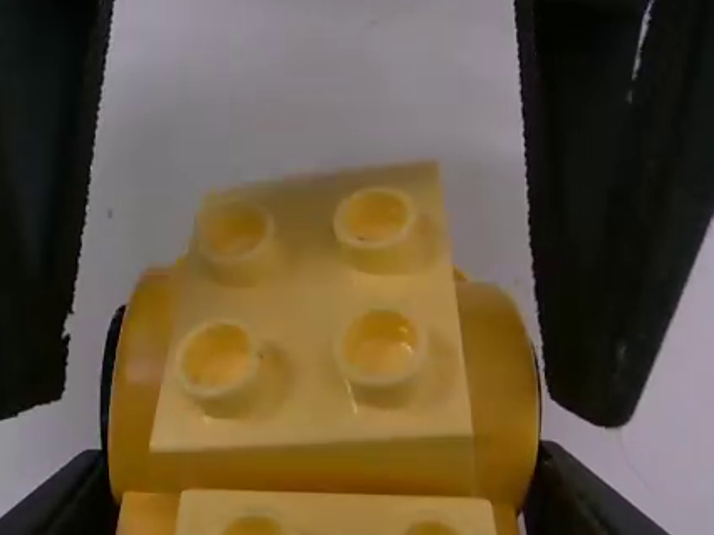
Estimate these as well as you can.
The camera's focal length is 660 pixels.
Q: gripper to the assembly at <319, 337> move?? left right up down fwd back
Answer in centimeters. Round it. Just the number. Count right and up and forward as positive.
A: [0, 3, -1]
